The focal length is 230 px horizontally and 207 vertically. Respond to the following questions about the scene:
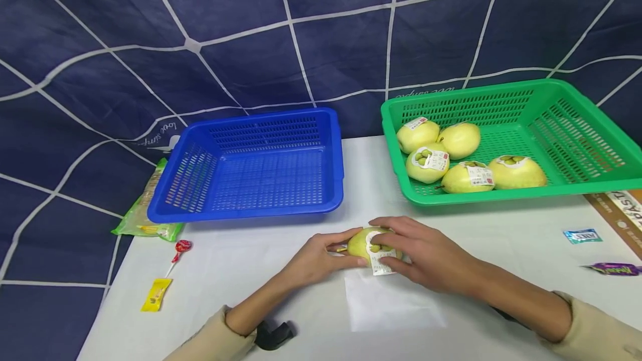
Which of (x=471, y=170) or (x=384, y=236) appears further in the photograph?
(x=471, y=170)

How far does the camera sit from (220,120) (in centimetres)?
52.1

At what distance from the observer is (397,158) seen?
0.392 meters

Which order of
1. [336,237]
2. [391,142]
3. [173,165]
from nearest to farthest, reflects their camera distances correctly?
1. [336,237]
2. [391,142]
3. [173,165]

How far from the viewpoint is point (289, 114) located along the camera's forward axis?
0.510 meters

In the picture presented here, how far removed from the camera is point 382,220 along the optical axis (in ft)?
1.074

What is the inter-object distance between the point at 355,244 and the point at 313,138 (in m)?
0.298

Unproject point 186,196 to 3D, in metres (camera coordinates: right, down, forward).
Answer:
(-0.285, 0.036, 0.475)

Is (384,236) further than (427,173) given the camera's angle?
No

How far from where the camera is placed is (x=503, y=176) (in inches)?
15.59

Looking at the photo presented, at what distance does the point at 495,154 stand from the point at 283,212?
45.8cm

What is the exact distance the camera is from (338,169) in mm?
399

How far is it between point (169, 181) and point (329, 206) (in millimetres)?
322

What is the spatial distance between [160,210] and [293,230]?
0.241 meters

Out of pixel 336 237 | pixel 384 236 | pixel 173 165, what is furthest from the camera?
pixel 173 165

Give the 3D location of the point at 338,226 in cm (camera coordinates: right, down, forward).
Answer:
(2.6, 9.9, 44.9)

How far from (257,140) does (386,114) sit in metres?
0.309

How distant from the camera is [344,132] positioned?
0.552 meters

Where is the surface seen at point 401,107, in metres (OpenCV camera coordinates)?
(0.159, -0.169, 0.481)

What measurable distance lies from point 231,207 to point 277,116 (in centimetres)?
24.7

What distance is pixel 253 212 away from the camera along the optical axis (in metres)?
0.368

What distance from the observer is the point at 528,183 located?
1.247 ft

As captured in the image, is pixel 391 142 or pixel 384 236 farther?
pixel 391 142
